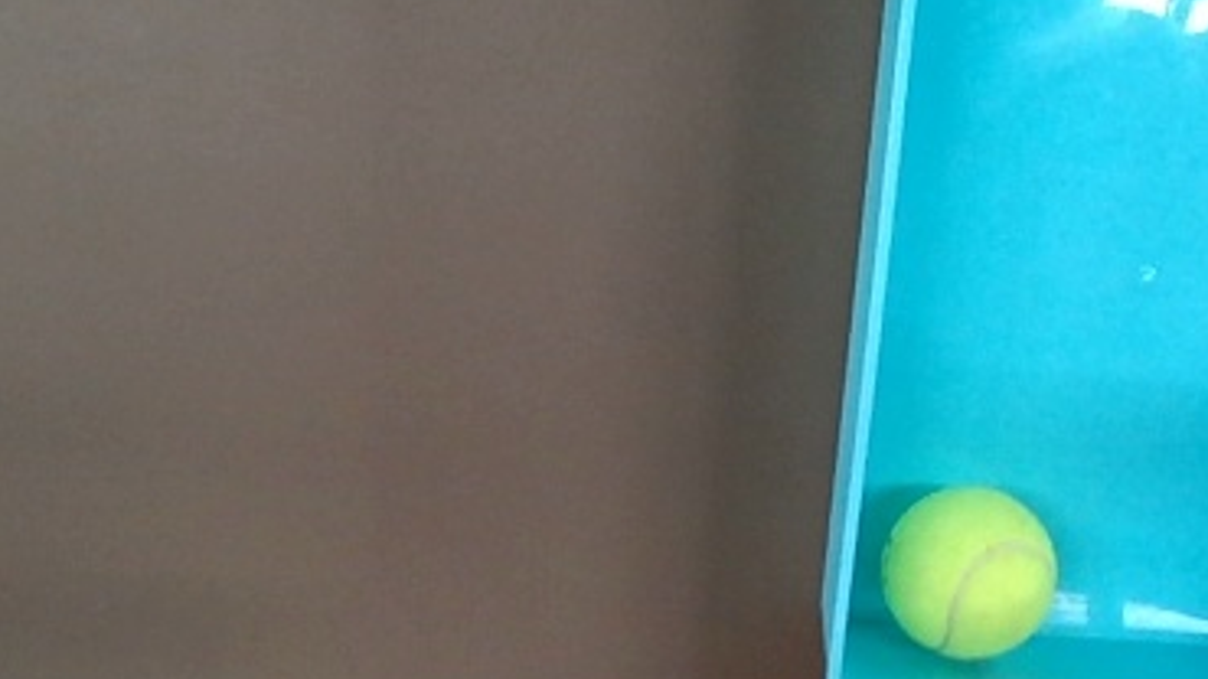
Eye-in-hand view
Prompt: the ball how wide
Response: Approx. 0.063 metres

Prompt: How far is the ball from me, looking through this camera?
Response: Approx. 0.461 metres

